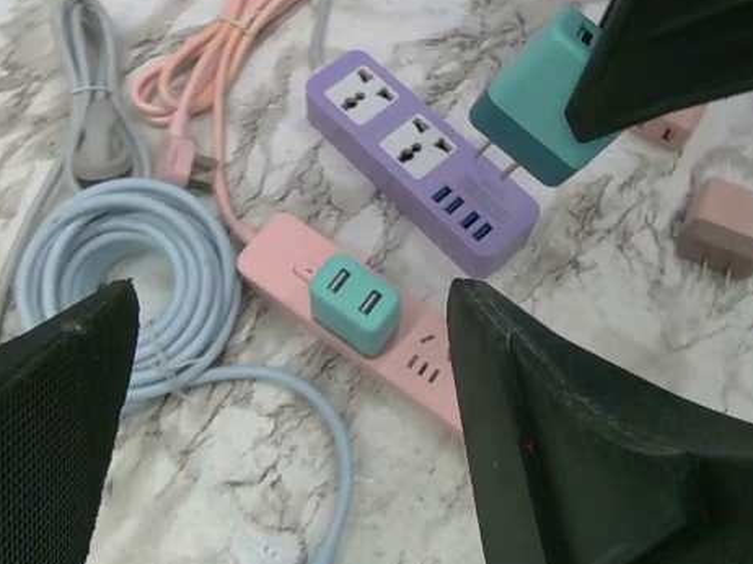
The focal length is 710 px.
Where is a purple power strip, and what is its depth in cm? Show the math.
Pixel: (471, 209)
Edges: (324, 66), (515, 251)
Apparent size = sqrt((515 - 324)^2 + (251 - 66)^2) = 266 px
Physical size: about 16.2 cm
Distance = focal length * physical size / apparent size = 710 * 16.2 / 266 = 43.2 cm
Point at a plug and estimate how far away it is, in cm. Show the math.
Pixel: (352, 295)
Edges: (314, 277), (394, 332)
Apparent size = sqrt((394 - 314)^2 + (332 - 277)^2) = 97 px
Physical size: about 4.6 cm
Distance = focal length * physical size / apparent size = 710 * 4.6 / 97 = 33.7 cm
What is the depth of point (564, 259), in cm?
41.1
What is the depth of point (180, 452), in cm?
36.7
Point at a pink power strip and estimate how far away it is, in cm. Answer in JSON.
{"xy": [289, 250], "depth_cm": 38.8}
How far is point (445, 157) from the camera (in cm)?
41.0
